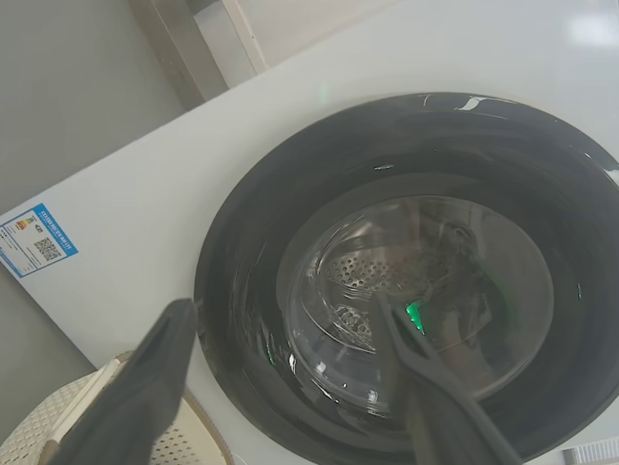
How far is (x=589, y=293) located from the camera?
396 mm

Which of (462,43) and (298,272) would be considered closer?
(462,43)

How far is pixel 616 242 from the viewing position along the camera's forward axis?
1.218ft

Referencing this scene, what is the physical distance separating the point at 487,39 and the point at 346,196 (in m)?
0.174

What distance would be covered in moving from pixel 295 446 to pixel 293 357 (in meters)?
0.121

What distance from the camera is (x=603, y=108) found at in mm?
364

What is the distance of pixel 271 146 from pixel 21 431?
0.393 m

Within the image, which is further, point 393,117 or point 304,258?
point 304,258

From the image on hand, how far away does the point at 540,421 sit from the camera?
45.6 centimetres

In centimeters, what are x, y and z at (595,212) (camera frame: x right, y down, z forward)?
(25.7, -1.8, 36.4)

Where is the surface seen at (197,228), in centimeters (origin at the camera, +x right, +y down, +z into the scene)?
(-11.8, -0.3, 42.1)

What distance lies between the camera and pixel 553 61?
351 millimetres

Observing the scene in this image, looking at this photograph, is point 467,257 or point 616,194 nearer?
point 616,194

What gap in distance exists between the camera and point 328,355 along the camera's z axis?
50.5 cm

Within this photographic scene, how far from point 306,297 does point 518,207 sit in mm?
239

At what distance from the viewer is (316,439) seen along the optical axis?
1.612 feet

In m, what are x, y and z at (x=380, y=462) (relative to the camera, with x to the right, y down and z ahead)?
(0.093, 0.298, 0.495)

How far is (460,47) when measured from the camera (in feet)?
1.142

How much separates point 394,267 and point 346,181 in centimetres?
13.8

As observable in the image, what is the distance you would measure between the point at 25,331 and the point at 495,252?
1.904 feet

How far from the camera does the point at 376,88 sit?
36.3cm
